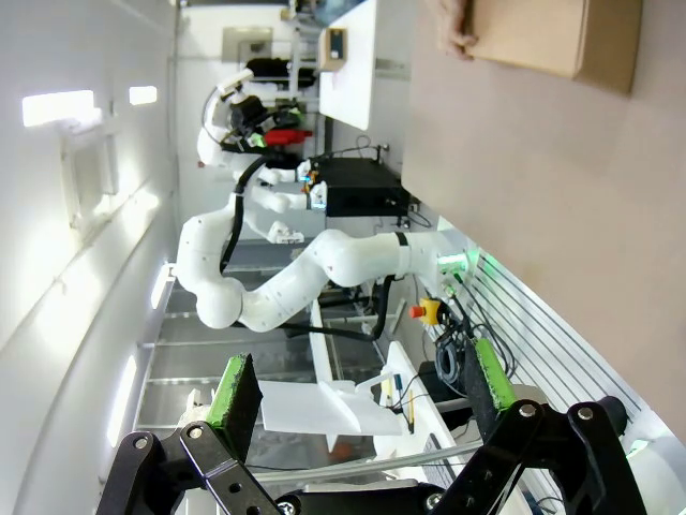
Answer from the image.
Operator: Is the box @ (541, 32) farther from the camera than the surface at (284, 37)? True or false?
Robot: False.
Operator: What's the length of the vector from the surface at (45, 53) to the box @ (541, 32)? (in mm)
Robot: 3121 millimeters.
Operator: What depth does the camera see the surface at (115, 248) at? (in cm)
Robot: 313.9 centimeters.
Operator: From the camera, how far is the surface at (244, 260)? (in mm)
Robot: 5671 millimeters.
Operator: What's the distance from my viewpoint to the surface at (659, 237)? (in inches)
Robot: 13.2 inches.
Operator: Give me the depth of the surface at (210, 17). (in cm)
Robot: 474.7 centimeters.
